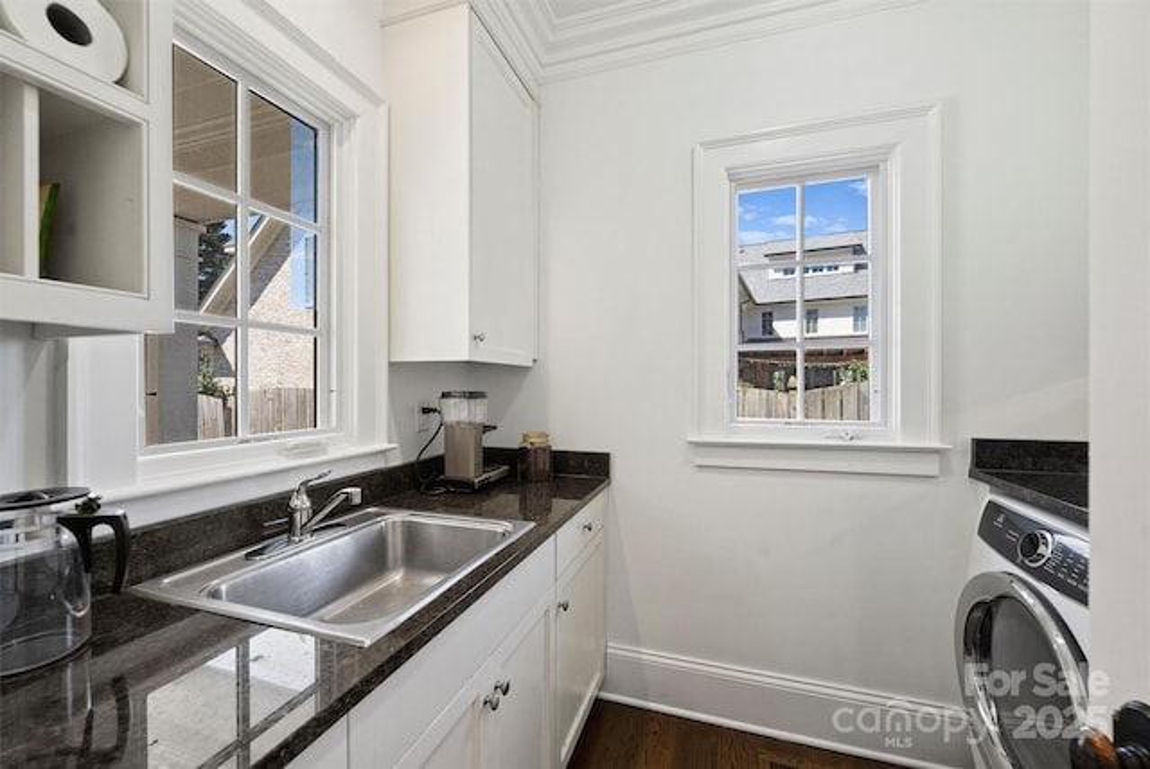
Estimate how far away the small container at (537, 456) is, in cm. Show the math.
Opposite edges: (535, 431), (535, 482)
Real span ~ 20.7 cm
Span in the image = 482 - 431 = 51 px
Focal length ~ 480 px
Depth = focal length * real span / span in the image = 480 * 20.7 / 51 = 194.8 cm
